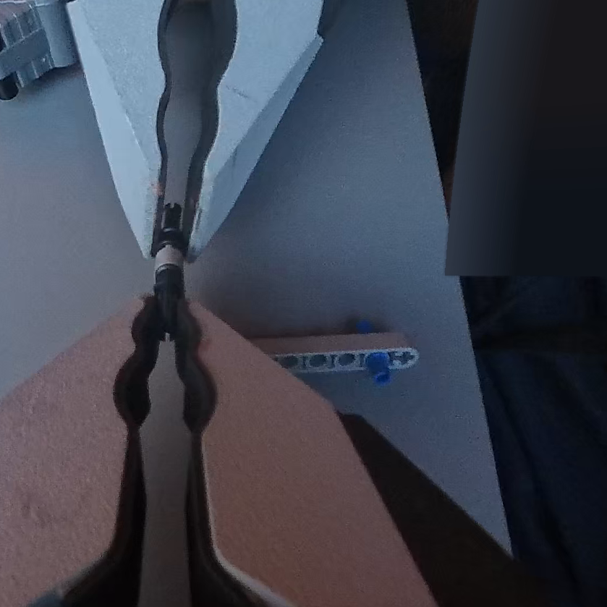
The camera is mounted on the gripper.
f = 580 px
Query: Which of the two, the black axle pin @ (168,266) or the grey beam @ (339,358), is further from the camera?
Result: the grey beam
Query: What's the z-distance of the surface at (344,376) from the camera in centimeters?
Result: 18.4 centimeters
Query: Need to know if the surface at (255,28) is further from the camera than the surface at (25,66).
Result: no
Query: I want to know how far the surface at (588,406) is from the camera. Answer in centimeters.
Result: 24.9 centimeters
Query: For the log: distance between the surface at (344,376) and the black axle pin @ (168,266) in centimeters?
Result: 6.8 centimeters
